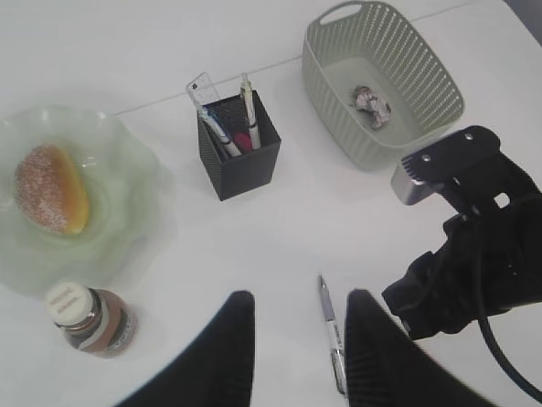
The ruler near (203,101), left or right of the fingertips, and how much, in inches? Left by 4.0 inches.
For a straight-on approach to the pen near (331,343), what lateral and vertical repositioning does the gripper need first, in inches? Right by 1.5 inches; down by 10.4 inches.
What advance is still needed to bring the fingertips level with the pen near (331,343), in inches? About 12.9 inches.
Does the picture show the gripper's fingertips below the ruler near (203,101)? Yes.
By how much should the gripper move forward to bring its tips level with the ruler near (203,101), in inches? About 15.4 inches.
